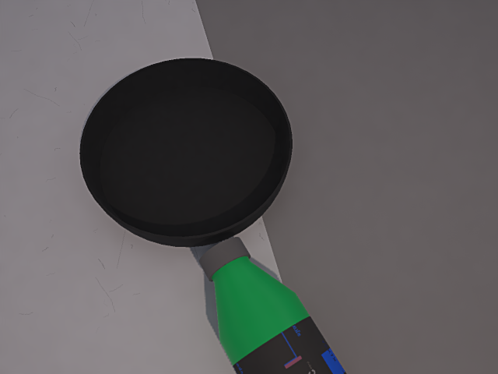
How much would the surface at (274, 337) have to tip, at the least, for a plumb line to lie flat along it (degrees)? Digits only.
87
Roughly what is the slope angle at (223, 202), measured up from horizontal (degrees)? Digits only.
0
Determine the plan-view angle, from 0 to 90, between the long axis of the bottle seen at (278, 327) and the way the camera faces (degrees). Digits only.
32
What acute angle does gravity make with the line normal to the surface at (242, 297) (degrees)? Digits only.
26
